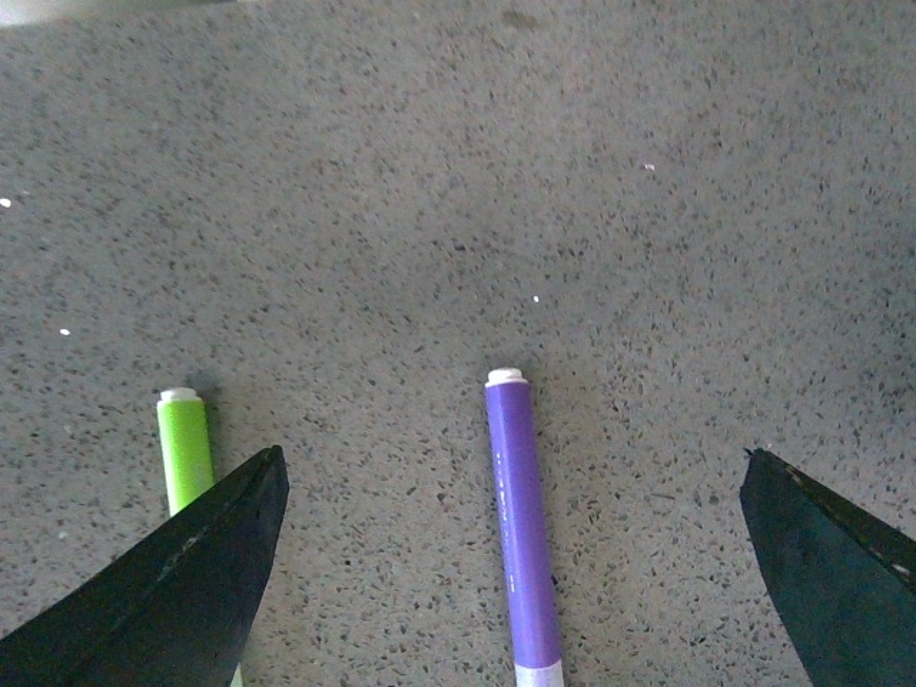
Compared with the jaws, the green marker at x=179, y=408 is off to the left.
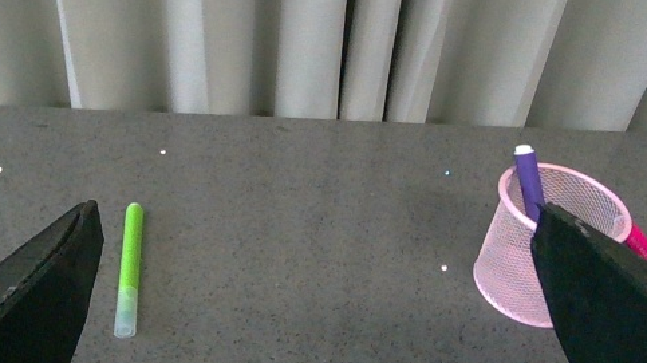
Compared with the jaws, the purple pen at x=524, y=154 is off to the right.
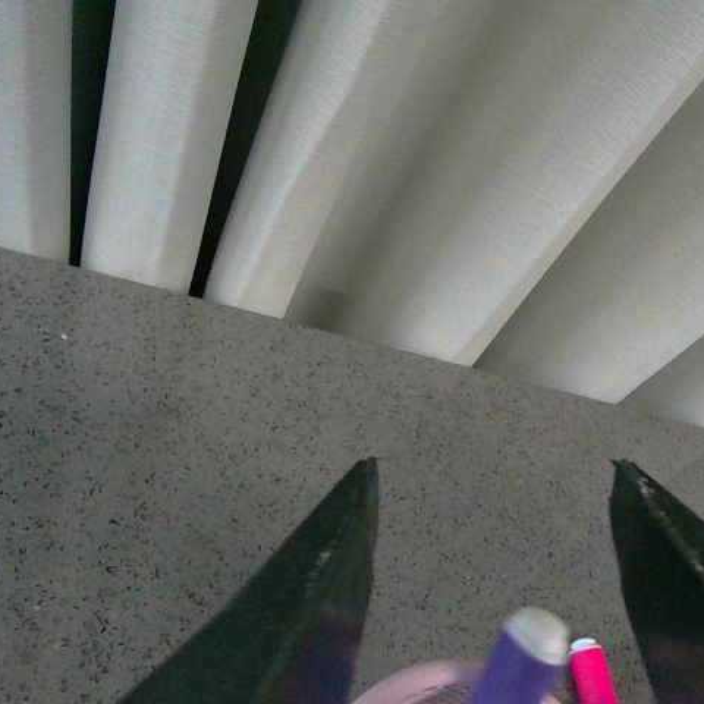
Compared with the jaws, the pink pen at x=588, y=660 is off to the right.
